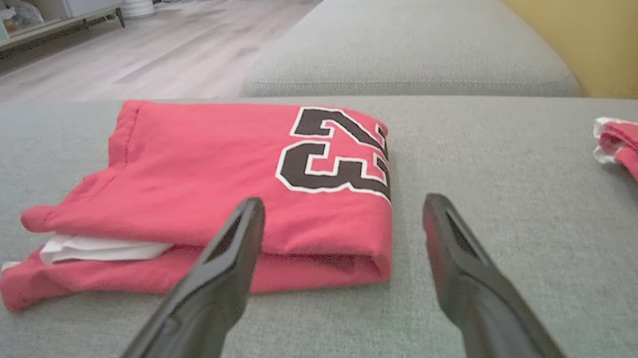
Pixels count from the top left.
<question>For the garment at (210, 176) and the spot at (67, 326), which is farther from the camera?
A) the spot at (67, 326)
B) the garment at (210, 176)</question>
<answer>B) the garment at (210, 176)</answer>
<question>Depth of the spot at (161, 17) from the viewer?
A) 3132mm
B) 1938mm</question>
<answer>A) 3132mm</answer>
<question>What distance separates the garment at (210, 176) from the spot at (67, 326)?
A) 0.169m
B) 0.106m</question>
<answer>B) 0.106m</answer>
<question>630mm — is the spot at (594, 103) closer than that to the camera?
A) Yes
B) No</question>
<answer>A) Yes</answer>
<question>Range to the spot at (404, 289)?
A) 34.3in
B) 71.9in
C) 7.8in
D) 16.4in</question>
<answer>C) 7.8in</answer>
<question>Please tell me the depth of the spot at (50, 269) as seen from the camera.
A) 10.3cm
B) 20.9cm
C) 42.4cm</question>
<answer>B) 20.9cm</answer>
